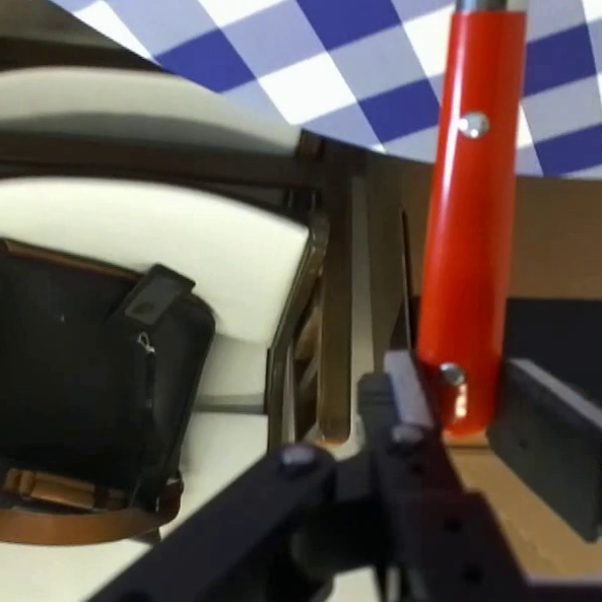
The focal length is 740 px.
### What's the actual width across the red handle? Answer in a sentence.
I'd put it at 1.7 cm.

### Length of the red handle (longest side)? Tell me briefly.
Looks like 8.8 cm.

### How far away from the viewer does the red handle sit? Tell me briefly.
About 15.4 cm.

